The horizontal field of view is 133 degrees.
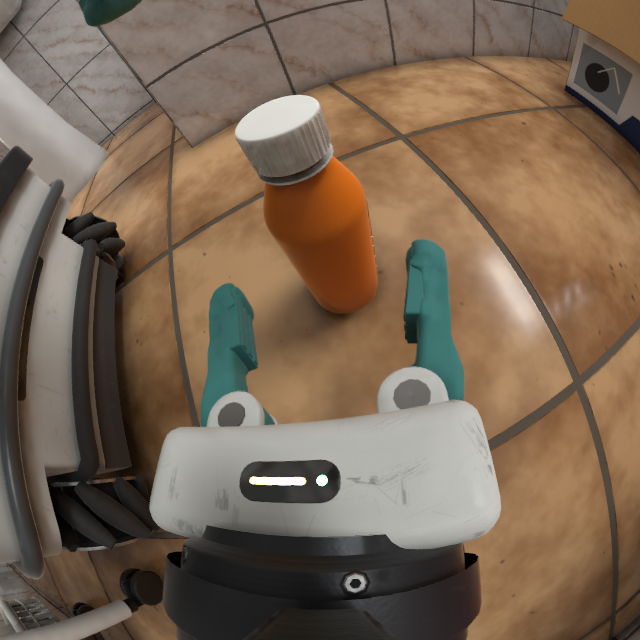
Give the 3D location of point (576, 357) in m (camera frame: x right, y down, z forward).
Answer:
(0.217, 0.032, 0.160)

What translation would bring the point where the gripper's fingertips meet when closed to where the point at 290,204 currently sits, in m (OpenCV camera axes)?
(-0.015, -0.033, -0.007)

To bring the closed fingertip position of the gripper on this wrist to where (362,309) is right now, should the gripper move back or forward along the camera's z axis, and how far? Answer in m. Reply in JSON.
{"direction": "forward", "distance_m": 0.101}

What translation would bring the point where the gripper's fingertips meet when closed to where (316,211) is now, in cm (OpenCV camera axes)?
(-0.3, -3.0, -0.5)

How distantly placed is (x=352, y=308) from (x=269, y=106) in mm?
154

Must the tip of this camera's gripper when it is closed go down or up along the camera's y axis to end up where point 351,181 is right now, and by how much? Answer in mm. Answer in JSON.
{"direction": "up", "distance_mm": 49}

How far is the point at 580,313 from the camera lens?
0.169 m

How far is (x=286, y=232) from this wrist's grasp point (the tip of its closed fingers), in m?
0.030

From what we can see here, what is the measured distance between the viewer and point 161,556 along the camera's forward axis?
0.187 meters

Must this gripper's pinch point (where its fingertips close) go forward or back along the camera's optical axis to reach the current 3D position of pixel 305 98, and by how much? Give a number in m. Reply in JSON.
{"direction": "back", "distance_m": 0.035}

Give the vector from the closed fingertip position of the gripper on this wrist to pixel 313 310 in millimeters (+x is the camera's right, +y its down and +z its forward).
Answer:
(-7, 10, 111)

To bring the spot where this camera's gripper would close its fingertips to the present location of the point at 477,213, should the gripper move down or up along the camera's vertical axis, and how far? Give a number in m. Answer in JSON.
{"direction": "up", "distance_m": 0.085}

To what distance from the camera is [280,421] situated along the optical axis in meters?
0.210

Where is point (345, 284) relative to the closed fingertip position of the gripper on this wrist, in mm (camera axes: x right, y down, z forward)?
(15, -4, 52)

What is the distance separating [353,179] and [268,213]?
0.045m

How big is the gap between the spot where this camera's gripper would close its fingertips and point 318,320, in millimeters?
109

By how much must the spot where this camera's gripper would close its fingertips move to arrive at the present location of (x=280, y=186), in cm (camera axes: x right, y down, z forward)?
(-1.9, -4.0, -1.2)

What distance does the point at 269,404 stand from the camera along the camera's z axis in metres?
0.217

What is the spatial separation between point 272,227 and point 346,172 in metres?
0.046

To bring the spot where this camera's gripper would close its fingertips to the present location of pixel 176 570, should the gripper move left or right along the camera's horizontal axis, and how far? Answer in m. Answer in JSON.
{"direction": "left", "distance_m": 0.025}
